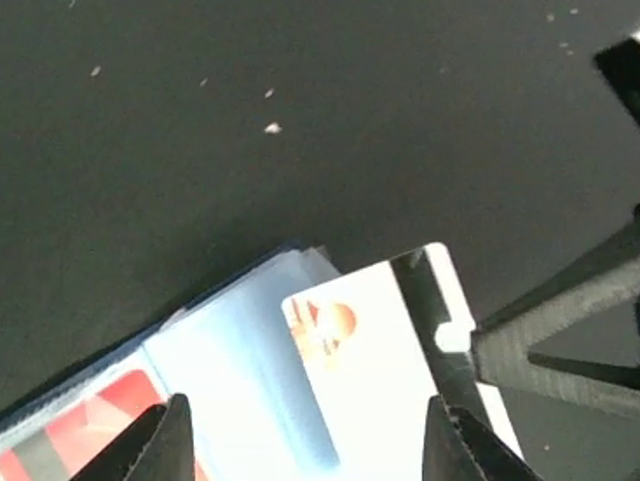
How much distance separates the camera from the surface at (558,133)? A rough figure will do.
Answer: 16 inches
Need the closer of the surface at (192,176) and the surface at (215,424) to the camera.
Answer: the surface at (215,424)
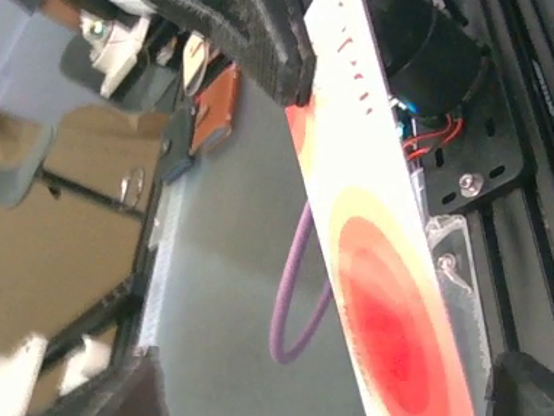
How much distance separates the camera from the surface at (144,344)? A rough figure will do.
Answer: 26 inches
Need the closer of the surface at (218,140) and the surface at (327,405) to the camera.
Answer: the surface at (327,405)
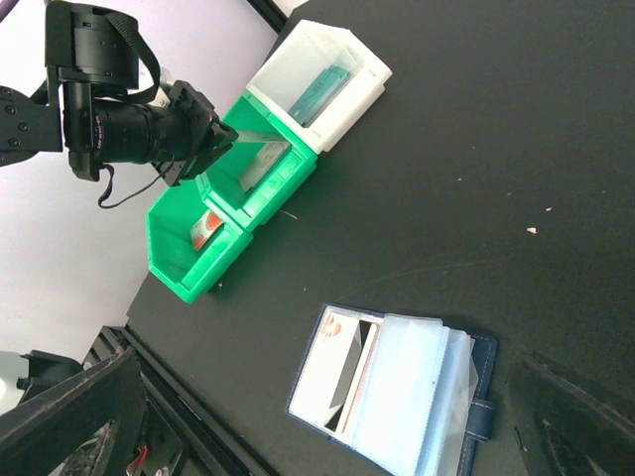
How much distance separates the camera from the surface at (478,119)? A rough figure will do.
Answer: 13 inches
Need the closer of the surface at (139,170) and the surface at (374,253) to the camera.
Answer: the surface at (374,253)
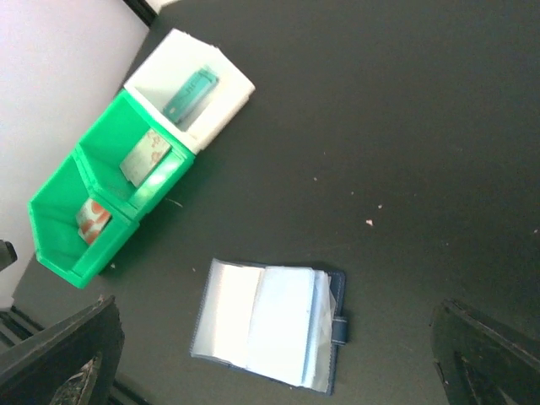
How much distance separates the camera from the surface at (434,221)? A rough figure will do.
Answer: 11 inches
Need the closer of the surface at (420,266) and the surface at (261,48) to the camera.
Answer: the surface at (420,266)
